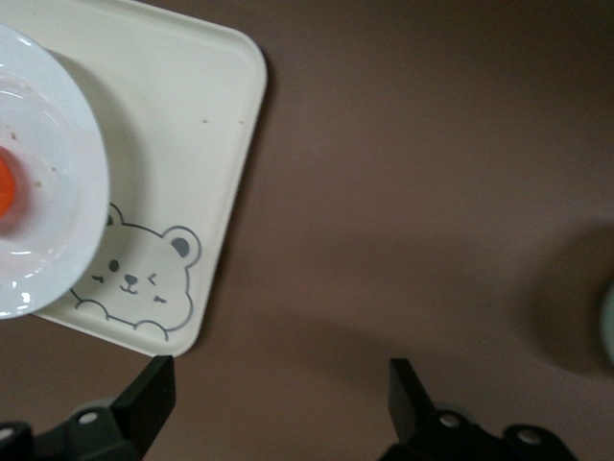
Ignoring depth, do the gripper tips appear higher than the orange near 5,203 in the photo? no
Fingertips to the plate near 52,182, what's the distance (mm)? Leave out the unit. 267
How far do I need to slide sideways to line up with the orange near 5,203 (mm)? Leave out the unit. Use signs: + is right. -240
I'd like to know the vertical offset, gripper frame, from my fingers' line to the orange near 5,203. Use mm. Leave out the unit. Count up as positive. +67
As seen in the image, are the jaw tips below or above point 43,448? above
